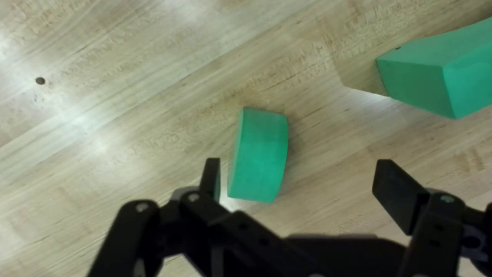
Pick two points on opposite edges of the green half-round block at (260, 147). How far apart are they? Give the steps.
Actual span ~ 7.5 cm
Edge pixels: (251, 201), (267, 110)
Span in pixels = sqrt((267 - 251)**2 + (201 - 110)**2) = 92 px
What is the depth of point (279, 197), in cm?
27.2
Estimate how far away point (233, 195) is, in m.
0.218
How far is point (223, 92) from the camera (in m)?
0.255
